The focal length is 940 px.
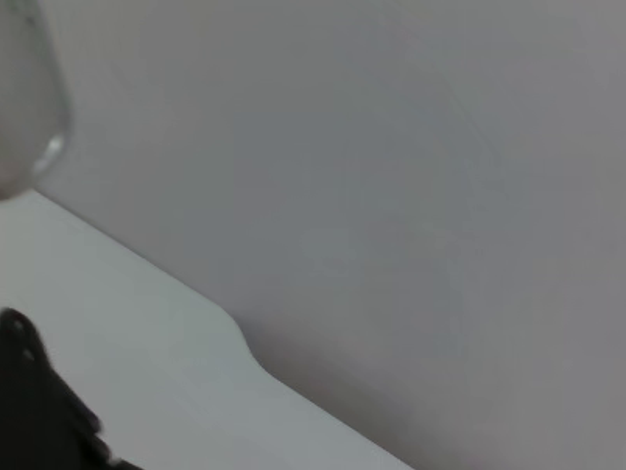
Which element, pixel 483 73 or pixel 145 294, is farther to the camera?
pixel 145 294

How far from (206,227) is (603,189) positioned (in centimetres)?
24.0

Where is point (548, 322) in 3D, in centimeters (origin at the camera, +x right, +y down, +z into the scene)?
(10.7, 4.0, 42.7)

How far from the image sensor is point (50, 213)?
24.02 inches

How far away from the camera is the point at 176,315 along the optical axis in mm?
554

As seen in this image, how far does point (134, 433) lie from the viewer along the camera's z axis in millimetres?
475

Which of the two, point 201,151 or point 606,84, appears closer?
point 606,84

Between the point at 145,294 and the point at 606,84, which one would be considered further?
the point at 145,294

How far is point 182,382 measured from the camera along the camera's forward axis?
1.675 feet

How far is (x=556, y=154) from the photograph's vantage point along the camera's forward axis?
387 mm

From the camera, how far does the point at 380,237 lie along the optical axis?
1.524 feet

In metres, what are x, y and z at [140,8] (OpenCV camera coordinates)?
(-0.088, -0.116, 0.486)

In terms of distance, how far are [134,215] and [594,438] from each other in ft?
0.97

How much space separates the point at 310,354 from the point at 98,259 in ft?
0.48

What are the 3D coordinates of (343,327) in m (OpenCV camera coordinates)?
(0.017, 0.050, 0.511)

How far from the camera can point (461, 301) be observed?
0.45 m

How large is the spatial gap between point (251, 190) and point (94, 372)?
127 mm

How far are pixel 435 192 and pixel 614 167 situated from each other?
0.285 ft

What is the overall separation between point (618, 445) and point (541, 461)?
48mm

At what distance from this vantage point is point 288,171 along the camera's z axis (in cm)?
48.1

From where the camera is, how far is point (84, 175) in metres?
0.58
